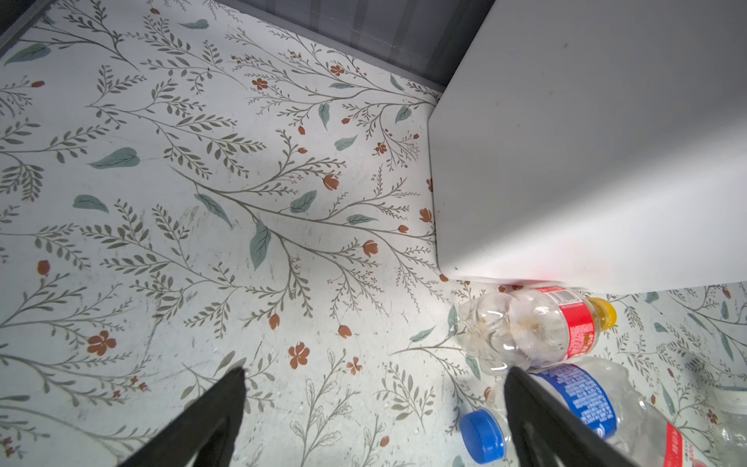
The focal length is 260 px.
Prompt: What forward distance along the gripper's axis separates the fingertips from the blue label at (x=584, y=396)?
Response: ~0.067 m

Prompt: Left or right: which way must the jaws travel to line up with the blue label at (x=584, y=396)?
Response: Right

